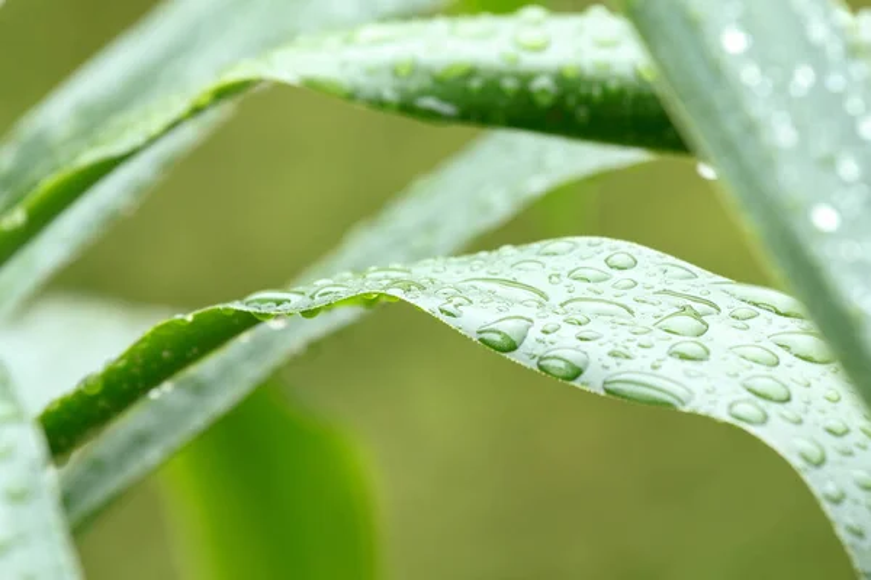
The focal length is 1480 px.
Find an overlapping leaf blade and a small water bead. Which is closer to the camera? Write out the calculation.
Overlapping leaf blade: pixel (381, 238), depth: about 17.4 cm
Small water bead: pixel (648, 389), depth: about 10.1 cm
Depths: 10.1 < 17.4
Closer to the camera: small water bead
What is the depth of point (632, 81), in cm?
14.1
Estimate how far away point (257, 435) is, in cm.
20.5
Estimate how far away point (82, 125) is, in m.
0.179
